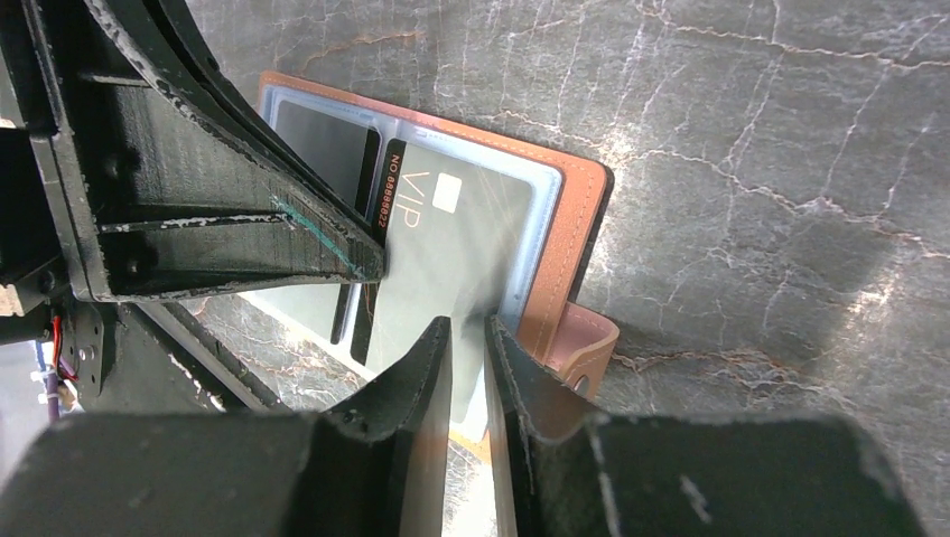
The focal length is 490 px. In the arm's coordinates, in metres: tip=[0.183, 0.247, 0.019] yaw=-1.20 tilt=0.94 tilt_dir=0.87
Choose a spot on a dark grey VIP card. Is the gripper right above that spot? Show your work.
Dark grey VIP card: pixel (448, 235)
Spot straight below the gripper: (478, 322)
Error right in the picture ≈ -0.011 m
Error up in the picture ≈ 0.028 m
Picture right, in the arm's axes = (cos(yaw), sin(yaw)) = (cos(-1.20), sin(-1.20)) = (0.362, -0.932)
Picture up, in the arm's axes = (-sin(yaw), cos(yaw)) = (0.932, 0.362)
Move = error right · picture right + error up · picture up = -0.011 · (0.362, -0.932) + 0.028 · (0.932, 0.362) = (0.022, 0.020) m
Goal = tip + move = (0.183, 0.247) + (0.022, 0.020) = (0.205, 0.267) m
Length of the move = √(0.022² + 0.020²) = 0.030 m
Lined up (within 0.02 m)? 0.030 ≥ 0.02, so no
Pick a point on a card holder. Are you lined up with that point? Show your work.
Card holder: pixel (571, 225)
Spot straight below the gripper: (478, 322)
Error right in the picture ≈ 0.030 m
Error up in the picture ≈ 0.031 m
Picture right, in the arm's axes = (cos(yaw), sin(yaw)) = (cos(-1.20), sin(-1.20)) = (0.362, -0.932)
Picture up, in the arm's axes = (-sin(yaw), cos(yaw)) = (0.932, 0.362)
Move = error right · picture right + error up · picture up = 0.030 · (0.362, -0.932) + 0.031 · (0.932, 0.362) = (0.040, -0.017) m
Goal = tip + move = (0.183, 0.247) + (0.040, -0.017) = (0.223, 0.230) m
Length of the move = √(0.040² + (-0.017)²) = 0.043 m
Lined up (within 0.02 m)? 0.043 ≥ 0.02, so no
